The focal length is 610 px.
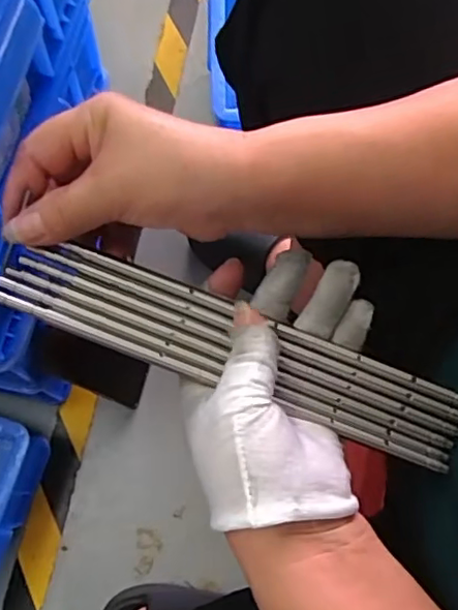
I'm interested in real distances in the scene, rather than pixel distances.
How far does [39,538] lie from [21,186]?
484mm

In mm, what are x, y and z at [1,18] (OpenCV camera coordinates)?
(-129, -163, 351)

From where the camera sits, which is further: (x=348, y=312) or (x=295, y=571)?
(x=348, y=312)

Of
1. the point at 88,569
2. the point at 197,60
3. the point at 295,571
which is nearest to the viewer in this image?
the point at 295,571

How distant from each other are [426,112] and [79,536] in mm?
551

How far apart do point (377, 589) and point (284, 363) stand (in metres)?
0.118

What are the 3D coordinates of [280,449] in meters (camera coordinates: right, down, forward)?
(0.023, 0.065, 0.271)

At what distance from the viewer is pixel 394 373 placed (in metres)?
0.328

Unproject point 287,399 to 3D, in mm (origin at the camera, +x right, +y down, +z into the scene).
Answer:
(31, 50, 318)

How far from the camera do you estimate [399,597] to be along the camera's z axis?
267 millimetres

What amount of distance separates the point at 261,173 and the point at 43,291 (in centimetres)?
12.2

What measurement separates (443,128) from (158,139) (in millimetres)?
139

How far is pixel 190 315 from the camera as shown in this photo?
31.8 cm

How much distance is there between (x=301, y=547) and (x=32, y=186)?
0.213 meters

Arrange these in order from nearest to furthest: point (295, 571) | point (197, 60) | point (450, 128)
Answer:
point (295, 571) → point (450, 128) → point (197, 60)

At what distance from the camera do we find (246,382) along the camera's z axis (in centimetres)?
28.3

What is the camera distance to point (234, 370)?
0.290 m

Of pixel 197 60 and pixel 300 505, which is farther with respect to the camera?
pixel 197 60

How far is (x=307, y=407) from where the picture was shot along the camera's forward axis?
1.045ft

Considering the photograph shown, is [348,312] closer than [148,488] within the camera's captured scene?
Yes

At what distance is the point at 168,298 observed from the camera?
0.319 metres

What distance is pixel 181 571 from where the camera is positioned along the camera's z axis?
0.643 meters

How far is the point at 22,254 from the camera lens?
0.308 metres
